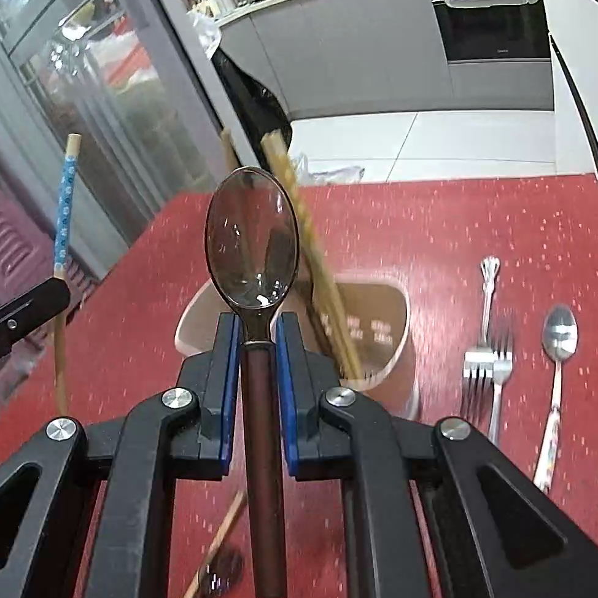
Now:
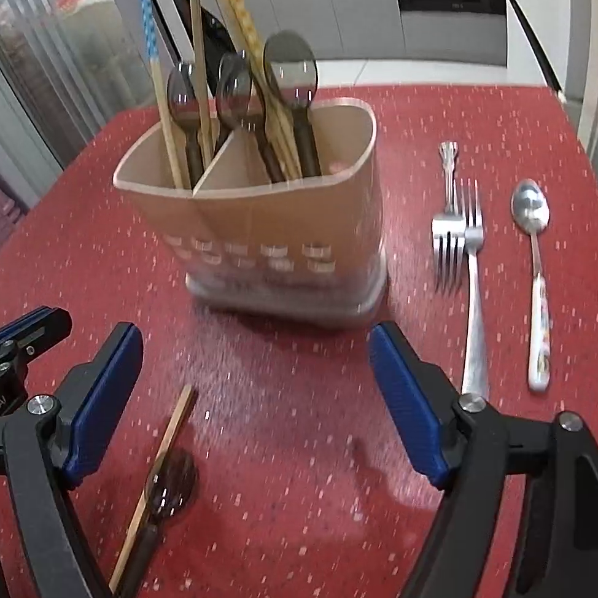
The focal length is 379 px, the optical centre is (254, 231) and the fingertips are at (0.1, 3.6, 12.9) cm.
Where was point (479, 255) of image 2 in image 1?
[504, 386]
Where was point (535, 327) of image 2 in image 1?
[542, 460]
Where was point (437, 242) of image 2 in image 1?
[467, 372]
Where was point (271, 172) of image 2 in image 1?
[320, 340]
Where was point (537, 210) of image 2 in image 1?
[565, 341]
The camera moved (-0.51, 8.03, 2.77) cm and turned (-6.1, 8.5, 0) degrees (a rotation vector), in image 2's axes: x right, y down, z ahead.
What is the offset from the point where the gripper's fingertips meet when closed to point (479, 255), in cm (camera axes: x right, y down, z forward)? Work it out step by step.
Same point in image 1: (504, 386)
Lens distortion: too large to triangulate
Estimated depth ≈ 25.3 cm
Right of the camera ≈ 17.2 cm
Down from the camera ≈ 1.8 cm
Offset = (right, down, depth) − fingertips = (17.2, 1.8, 25.3) − (0.1, 3.6, 12.9) = (17.1, -1.8, 12.4) cm
Between the fingers? no
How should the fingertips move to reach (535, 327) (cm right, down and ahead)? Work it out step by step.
Same point in image 1: (542, 460)
Lens distortion: too large to triangulate
Estimated depth ≈ 18.9 cm
Right of the camera ≈ 18.1 cm
Down from the camera ≈ 6.2 cm
Offset = (right, down, depth) − fingertips = (18.1, 6.2, 18.9) − (0.1, 3.6, 12.9) = (18.0, 2.6, 6.0) cm
Between the fingers? no
